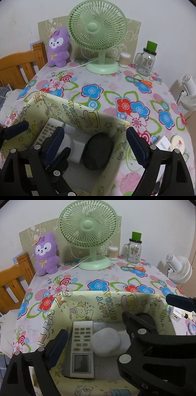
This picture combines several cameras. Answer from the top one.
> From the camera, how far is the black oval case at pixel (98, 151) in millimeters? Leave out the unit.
139
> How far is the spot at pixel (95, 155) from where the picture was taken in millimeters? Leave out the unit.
136
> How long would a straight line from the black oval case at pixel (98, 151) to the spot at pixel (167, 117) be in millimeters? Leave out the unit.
280
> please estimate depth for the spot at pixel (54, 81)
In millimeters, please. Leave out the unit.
359
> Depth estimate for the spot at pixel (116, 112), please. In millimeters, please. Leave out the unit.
266
